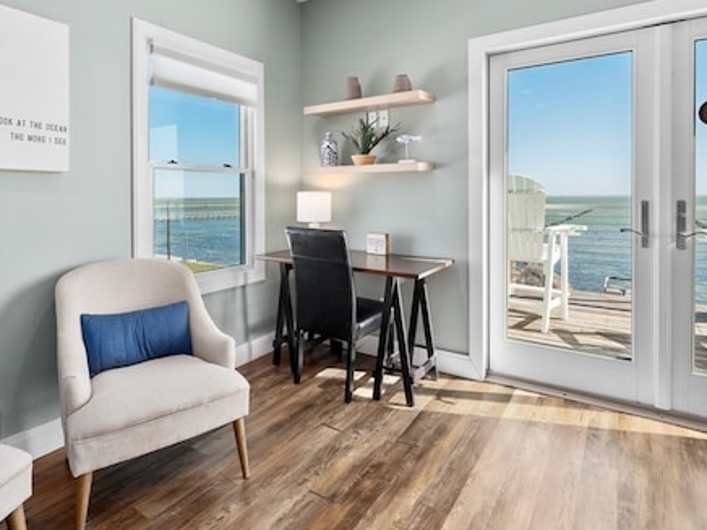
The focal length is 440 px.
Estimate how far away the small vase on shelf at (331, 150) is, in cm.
331.8
